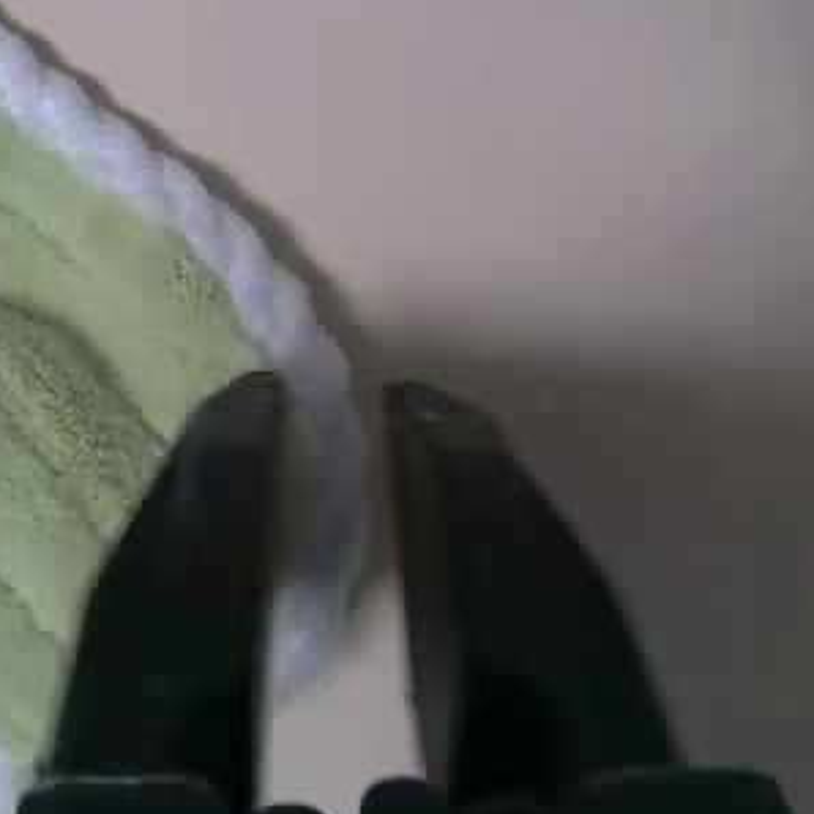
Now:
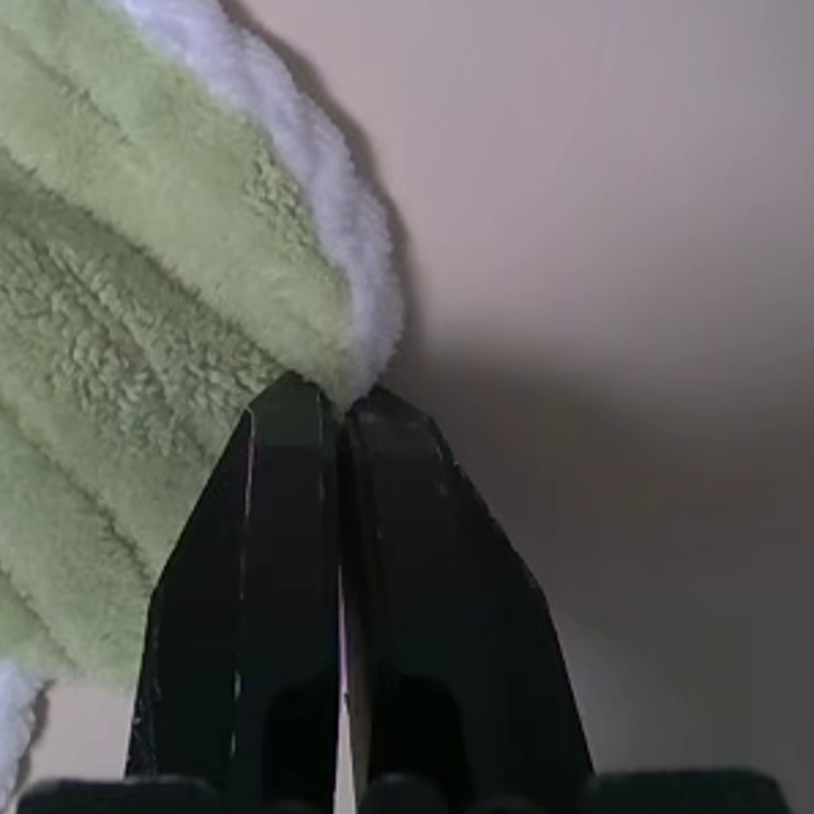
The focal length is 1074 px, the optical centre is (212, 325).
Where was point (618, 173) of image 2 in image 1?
[498, 252]
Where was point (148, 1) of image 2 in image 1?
[78, 140]
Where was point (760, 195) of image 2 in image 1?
[621, 261]
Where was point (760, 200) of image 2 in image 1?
[621, 266]
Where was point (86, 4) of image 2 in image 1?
[29, 143]
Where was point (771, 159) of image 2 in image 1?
[626, 230]
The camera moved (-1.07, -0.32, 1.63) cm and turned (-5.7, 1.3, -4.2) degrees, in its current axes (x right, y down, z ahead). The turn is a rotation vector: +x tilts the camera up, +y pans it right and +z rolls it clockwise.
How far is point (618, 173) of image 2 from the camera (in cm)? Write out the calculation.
Same point in image 1: (498, 252)
Lens distortion: small
Without the rotation = (498, 252) rotated by (5.7, -1.3, 4.2) degrees = (484, 165)
Disparity in x = 484 − 618 = -134 px
Pixels from centre = 484 − 212 = 272 px
Depth = (focal length × move right − pixels from centre × move ahead) ÷ disparity = (1074 × (-1.07) − 272 × 1.63) ÷ (-134) = (-1149.18 − 443.36) ÷ (-134) = -1592.54 ÷ (-134) = 11.9 cm
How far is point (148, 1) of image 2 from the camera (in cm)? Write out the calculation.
Same point in image 1: (78, 140)
Lens distortion: small
Without the rotation = (78, 140) rotated by (5.7, -1.3, 4.2) degrees = (68, 16)
Disparity in x = 68 − 148 = -80 px
Pixels from centre = 68 − 212 = -144 px
Depth = (focal length × move right − pixels from centre × move ahead) ÷ disparity = (1074 × (-1.07) − (-144) × 1.63) ÷ (-80) = (-1149.18 − (-234.72)) ÷ (-80) = -914.46 ÷ (-80) = 11.4 cm
